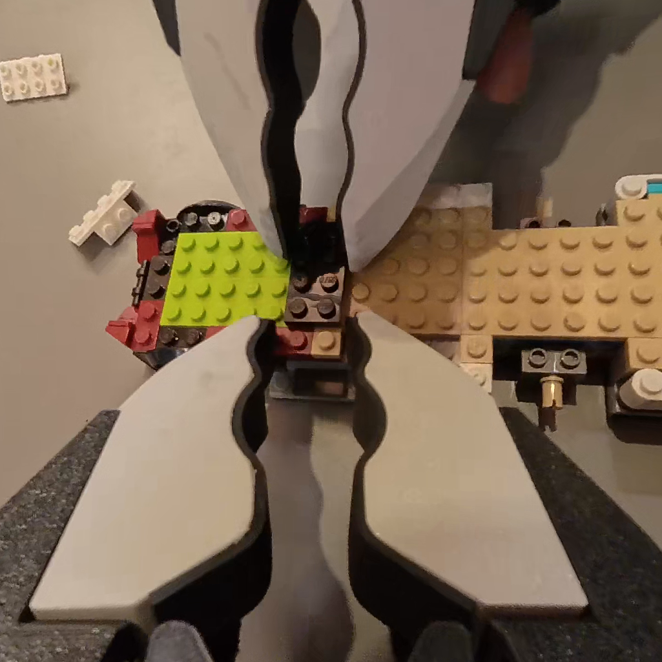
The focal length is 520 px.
Tell me the distance from the viewpoint to the point at (186, 429).

88 millimeters

How far away does the point at (101, 302) sit from the point where this was shot?

191 millimeters

What depth would a depth sensor at the camera report for the long brick-built model seen at (532, 284)?

144 millimeters

Which is closest to the camera between the point at (366, 538) and the point at (590, 301)?

the point at (366, 538)

Would the point at (167, 342) be farther from the viewpoint than the point at (33, 489)?

yep

Camera distance of the point at (484, 477)?

80 millimeters

